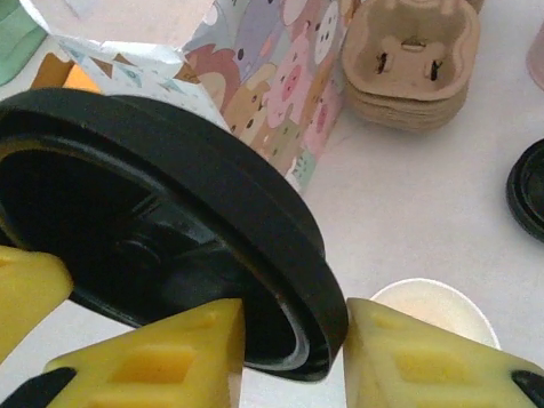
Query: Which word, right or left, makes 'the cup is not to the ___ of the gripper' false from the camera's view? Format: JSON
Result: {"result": "right"}
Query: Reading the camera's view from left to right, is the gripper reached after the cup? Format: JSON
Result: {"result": "no"}
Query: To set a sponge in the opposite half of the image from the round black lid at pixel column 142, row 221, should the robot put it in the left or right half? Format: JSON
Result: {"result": "right"}
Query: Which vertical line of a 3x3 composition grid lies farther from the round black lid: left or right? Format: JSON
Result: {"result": "right"}
